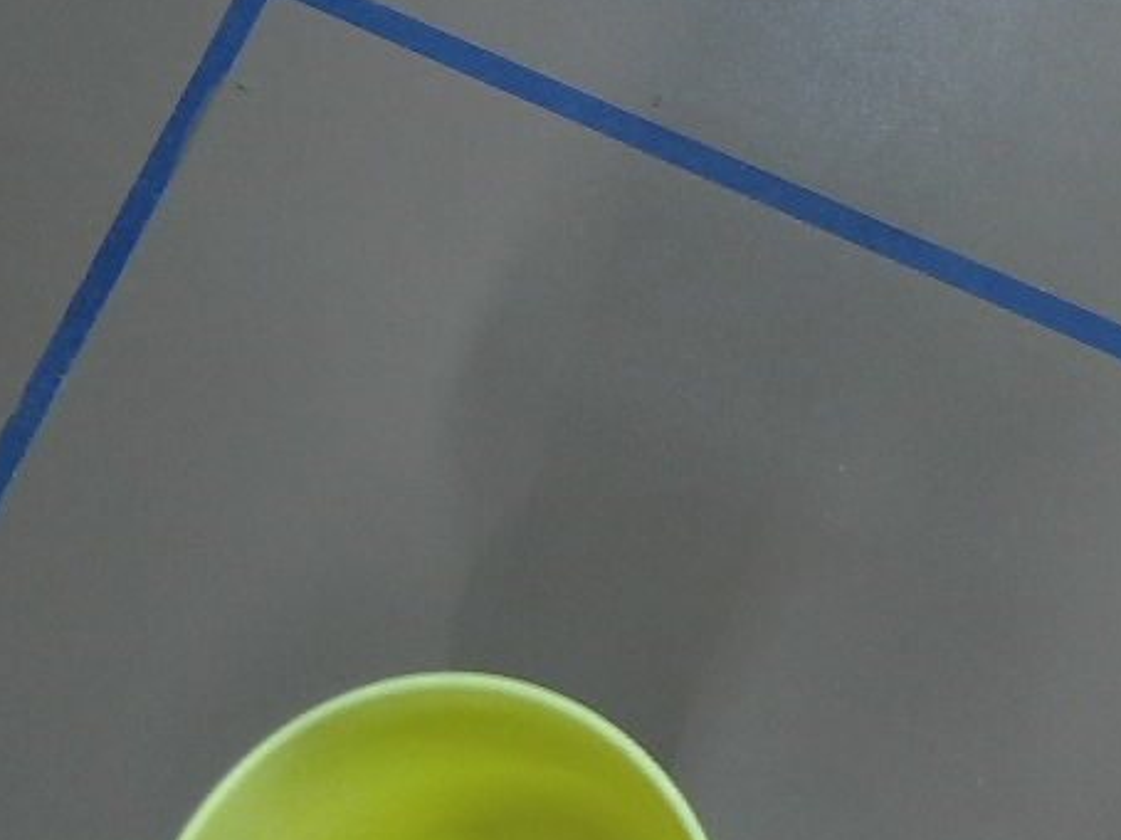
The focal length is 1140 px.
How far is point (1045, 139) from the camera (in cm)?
36.6
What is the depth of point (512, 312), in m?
0.356
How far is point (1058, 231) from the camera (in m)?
0.363
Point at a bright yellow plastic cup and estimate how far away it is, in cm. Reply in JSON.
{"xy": [443, 801], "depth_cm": 20.9}
